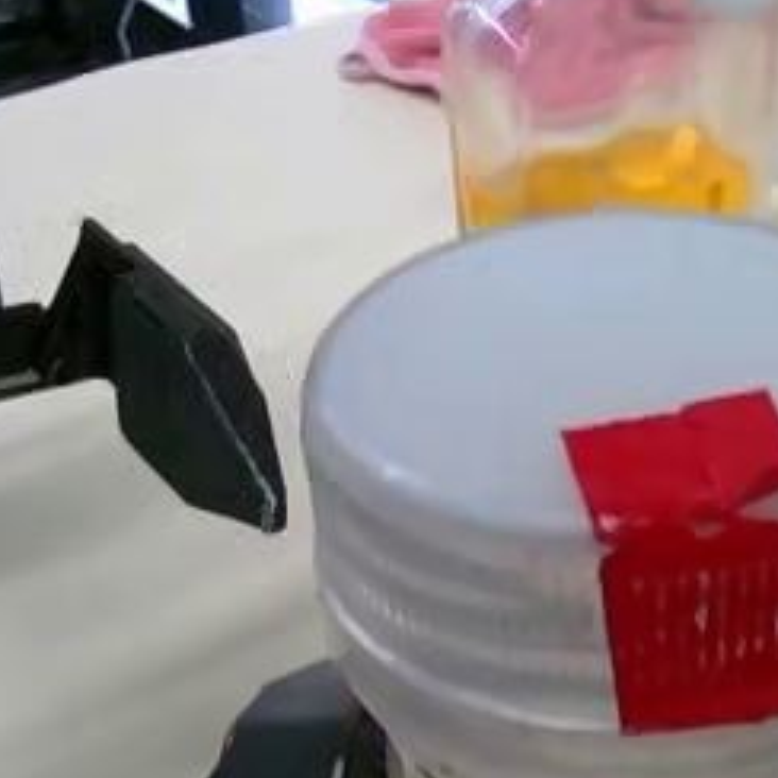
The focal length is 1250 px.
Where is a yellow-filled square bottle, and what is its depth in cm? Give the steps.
Pixel: (607, 74)
Edge pixels: (445, 62), (773, 43)
Size in the image = √((773 - 445)² + (62 - 43)²) = 329 px
Actual size ≈ 9.8 cm
Depth = focal length · actual size / size in the image = 1250 · 9.8 / 329 = 37.2 cm
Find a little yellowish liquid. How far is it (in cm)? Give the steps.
Pixel: (652, 167)
Edge pixels: (457, 184), (749, 166)
Size in the image = √((749 - 457)² + (184 - 166)²) = 293 px
Actual size ≈ 9.0 cm
Depth = focal length · actual size / size in the image = 1250 · 9.0 / 293 = 38.4 cm
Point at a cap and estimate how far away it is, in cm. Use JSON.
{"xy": [524, 336], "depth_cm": 7.2}
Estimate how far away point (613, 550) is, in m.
0.06
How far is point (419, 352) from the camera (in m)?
0.07
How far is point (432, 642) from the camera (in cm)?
6.5
